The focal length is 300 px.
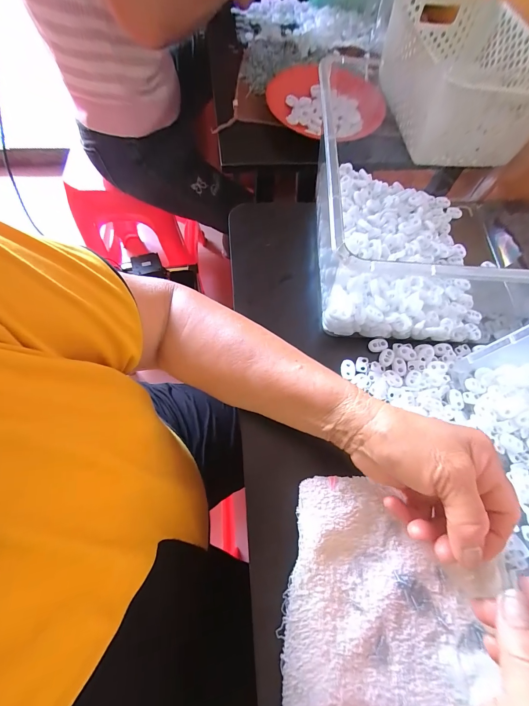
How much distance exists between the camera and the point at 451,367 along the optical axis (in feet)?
1.07

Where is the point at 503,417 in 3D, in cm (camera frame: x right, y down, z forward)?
(24.1, 6.6, 29.4)

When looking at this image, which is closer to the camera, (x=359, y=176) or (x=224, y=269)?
(x=359, y=176)

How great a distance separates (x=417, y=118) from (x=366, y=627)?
2.198 feet

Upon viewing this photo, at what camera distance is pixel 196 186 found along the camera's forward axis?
776 millimetres

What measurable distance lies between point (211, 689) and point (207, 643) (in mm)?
46

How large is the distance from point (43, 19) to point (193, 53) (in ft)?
1.50

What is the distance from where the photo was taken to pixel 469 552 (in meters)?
0.18

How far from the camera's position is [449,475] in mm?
184

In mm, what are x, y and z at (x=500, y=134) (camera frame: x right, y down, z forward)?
(361, -333, 454)

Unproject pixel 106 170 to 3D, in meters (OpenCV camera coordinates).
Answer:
(-0.384, -0.444, 0.739)

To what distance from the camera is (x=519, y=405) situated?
0.29 m

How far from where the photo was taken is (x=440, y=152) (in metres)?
0.47

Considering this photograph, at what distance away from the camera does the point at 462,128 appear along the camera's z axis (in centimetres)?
43.8

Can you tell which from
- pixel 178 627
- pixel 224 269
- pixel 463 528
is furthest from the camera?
pixel 224 269

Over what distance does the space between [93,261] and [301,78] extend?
0.56 m

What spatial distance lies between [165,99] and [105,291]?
2.476 feet

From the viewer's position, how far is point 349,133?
524 millimetres

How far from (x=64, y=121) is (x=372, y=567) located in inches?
36.75

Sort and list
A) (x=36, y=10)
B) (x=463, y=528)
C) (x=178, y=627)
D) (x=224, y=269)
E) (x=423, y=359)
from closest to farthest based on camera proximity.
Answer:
(x=463, y=528) < (x=423, y=359) < (x=178, y=627) < (x=36, y=10) < (x=224, y=269)

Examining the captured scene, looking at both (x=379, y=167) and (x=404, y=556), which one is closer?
(x=404, y=556)

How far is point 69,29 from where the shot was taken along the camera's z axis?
516mm
